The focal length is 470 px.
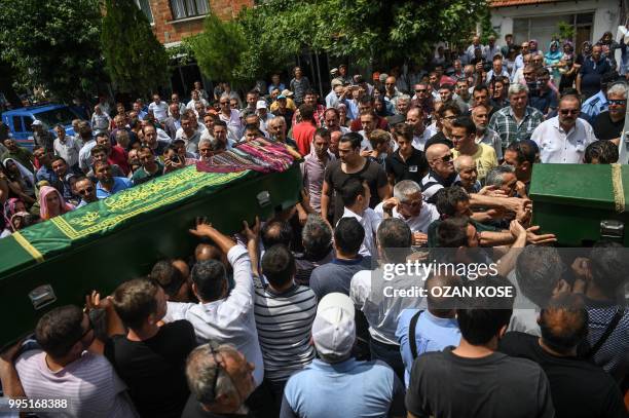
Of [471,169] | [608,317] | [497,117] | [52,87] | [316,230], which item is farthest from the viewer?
[52,87]

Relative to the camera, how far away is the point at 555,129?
15.2 feet

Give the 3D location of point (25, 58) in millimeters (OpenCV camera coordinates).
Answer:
(-8022, -4189, 12945)

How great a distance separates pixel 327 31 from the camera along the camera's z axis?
1041cm

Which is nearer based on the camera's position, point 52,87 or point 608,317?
point 608,317

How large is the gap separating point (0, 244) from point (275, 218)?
1.69 m

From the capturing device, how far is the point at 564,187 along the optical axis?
260 centimetres

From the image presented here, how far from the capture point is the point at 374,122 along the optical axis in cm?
548

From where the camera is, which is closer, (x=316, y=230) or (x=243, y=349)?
(x=243, y=349)

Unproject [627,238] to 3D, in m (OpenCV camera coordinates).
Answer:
(1.63, 0.16, 2.44)

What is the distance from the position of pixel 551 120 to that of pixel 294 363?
3648 mm

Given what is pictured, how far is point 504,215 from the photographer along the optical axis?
325 centimetres

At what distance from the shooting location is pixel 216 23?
1298cm

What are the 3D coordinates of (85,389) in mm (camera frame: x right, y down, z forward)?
(-1046, 827, 2135)

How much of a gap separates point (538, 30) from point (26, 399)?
20728mm

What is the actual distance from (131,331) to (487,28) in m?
16.0

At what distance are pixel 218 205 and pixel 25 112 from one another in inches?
414

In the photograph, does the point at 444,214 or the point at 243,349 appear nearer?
the point at 243,349

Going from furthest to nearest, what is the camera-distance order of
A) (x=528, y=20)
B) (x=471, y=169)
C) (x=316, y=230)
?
(x=528, y=20) → (x=471, y=169) → (x=316, y=230)

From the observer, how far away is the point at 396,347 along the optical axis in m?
2.64

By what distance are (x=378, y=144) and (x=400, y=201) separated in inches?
64.7

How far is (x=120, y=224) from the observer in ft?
8.79

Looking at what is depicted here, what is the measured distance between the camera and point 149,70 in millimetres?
12656
